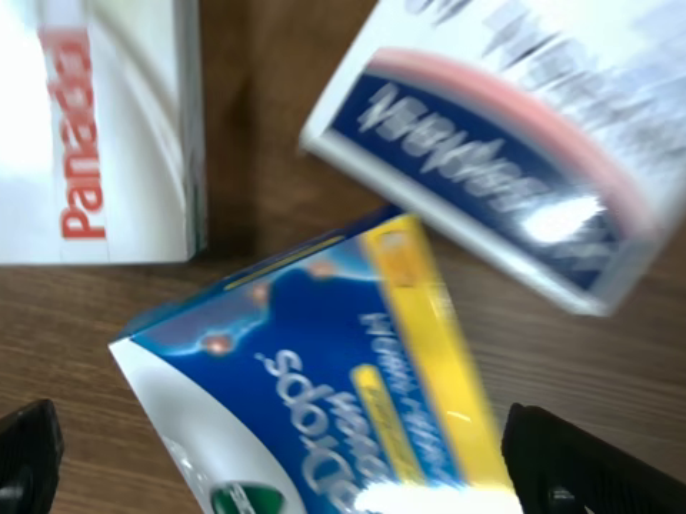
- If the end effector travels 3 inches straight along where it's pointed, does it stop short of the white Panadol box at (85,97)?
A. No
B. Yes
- A. No
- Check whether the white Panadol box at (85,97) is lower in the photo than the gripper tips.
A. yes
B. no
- B. no
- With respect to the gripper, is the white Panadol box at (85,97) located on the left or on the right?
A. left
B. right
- A. left
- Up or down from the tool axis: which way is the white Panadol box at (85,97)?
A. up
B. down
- A. up
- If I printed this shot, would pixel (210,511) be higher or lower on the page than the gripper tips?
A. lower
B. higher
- A. lower
